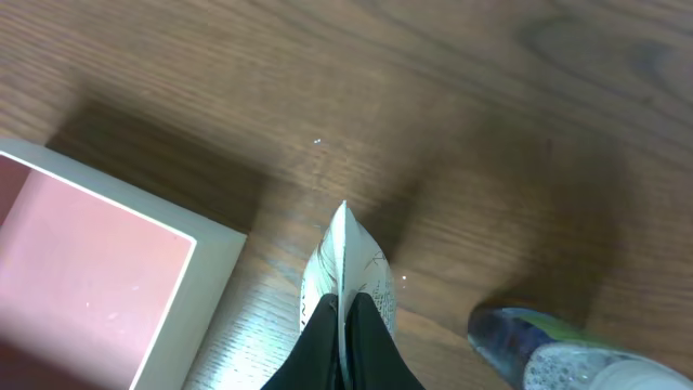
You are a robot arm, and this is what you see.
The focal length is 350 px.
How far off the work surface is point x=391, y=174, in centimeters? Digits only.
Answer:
0.0
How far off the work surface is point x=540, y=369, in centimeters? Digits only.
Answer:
9.7
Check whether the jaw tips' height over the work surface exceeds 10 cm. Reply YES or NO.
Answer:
YES
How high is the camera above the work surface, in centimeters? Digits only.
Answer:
27.5
